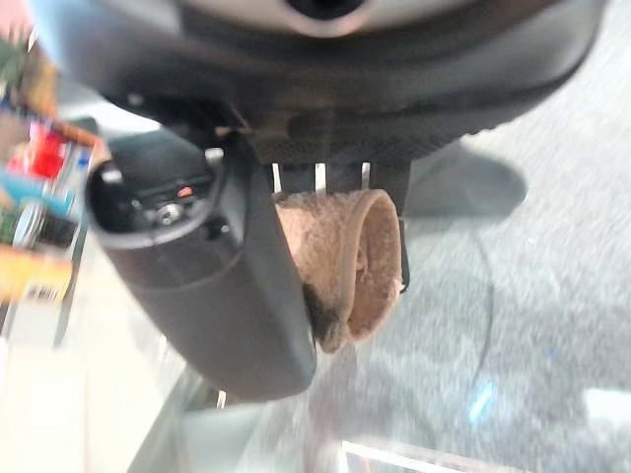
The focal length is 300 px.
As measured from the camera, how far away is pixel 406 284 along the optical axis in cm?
12.5

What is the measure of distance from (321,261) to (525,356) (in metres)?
0.447

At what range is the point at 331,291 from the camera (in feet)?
0.283

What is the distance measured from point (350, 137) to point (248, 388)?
0.073m

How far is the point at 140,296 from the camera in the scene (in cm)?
6.0

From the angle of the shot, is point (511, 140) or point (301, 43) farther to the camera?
point (511, 140)

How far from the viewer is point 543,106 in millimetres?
488

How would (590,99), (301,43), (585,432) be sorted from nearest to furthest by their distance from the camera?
1. (301,43)
2. (585,432)
3. (590,99)

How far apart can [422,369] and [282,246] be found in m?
0.478

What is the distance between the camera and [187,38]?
1.59 inches

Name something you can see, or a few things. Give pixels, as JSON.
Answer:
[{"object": "cloth", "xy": [357, 258]}]

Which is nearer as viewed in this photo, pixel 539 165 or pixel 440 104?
pixel 440 104

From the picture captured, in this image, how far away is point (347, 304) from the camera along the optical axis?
8.7 centimetres

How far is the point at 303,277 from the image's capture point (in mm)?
88

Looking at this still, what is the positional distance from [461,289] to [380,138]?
0.471m

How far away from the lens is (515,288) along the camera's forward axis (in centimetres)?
43.1

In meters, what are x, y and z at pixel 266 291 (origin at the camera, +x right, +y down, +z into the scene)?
(-0.010, 0.010, 0.066)

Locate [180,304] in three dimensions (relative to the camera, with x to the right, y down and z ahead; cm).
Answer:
(-2.7, 1.2, 6.1)
